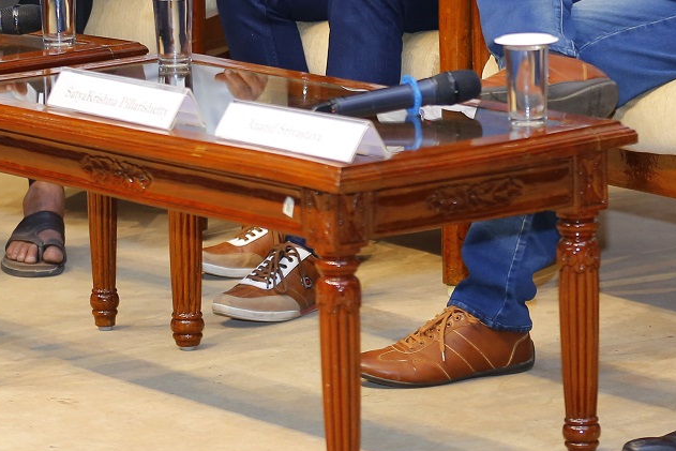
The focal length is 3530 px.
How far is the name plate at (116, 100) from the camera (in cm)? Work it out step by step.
Edges: (49, 94), (203, 122)
Actual size across the view ≈ 20.1 cm
Apparent size = sqrt((203 - 49)^2 + (122 - 94)^2) = 157 px
Depth = focal length * actual size / apparent size = 3530 * 20.1 / 157 = 451.9 cm
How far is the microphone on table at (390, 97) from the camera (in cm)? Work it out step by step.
Edges: (313, 108), (480, 84)
Actual size across the view ≈ 21.8 cm
Apparent size = sqrt((480 - 313)^2 + (108 - 84)^2) = 169 px
Depth = focal length * actual size / apparent size = 3530 * 21.8 / 169 = 455.3 cm
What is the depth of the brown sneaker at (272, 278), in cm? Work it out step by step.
Edges: (230, 318), (310, 250)
Actual size across the view ≈ 16.9 cm
Apparent size = sqrt((310 - 230)^2 + (318 - 250)^2) = 105 px
Depth = focal length * actual size / apparent size = 3530 * 16.9 / 105 = 568.2 cm
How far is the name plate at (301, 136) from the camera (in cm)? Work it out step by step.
Edges: (215, 128), (388, 155)
Actual size across the view ≈ 20.8 cm
Apparent size = sqrt((388 - 215)^2 + (155 - 128)^2) = 175 px
Depth = focal length * actual size / apparent size = 3530 * 20.8 / 175 = 419.6 cm
